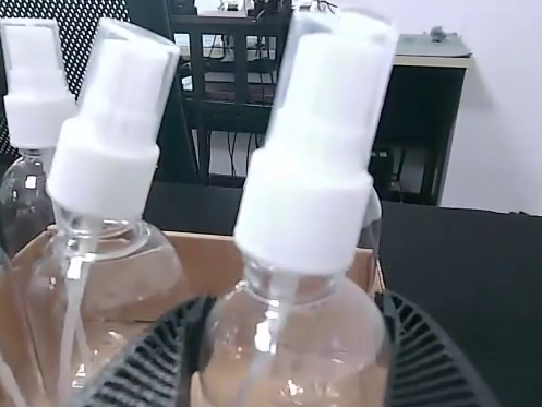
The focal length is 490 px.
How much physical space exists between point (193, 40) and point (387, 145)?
889mm

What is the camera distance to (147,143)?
11.9 centimetres

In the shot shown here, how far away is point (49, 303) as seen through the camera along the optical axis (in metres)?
0.132

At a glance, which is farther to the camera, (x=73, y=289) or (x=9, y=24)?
(x=9, y=24)

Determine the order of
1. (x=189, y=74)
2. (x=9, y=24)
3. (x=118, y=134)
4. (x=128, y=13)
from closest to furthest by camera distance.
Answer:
(x=118, y=134) → (x=9, y=24) → (x=128, y=13) → (x=189, y=74)

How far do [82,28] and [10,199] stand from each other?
26.5 centimetres

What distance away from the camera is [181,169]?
0.490 meters

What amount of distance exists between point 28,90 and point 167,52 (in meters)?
0.085

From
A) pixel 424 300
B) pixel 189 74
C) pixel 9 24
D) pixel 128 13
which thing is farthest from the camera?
pixel 189 74

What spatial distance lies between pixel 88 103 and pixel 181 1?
1283 millimetres

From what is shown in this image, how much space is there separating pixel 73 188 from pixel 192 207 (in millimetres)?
246

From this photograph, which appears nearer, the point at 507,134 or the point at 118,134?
the point at 118,134

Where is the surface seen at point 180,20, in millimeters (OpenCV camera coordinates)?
(-230, -466, 1284)

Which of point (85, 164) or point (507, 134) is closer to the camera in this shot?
point (85, 164)

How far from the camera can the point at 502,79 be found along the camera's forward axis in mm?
1695

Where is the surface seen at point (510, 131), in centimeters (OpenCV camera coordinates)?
(82.7, -24.8, 170.7)

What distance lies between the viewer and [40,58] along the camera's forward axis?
0.173 m

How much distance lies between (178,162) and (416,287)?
0.285 metres

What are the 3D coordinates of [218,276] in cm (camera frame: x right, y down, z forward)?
(-2.5, 3.6, 24.0)

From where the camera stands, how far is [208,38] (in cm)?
142.1

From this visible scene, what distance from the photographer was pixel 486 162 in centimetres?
178.8

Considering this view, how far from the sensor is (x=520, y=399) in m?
0.207

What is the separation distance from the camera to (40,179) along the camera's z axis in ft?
0.598
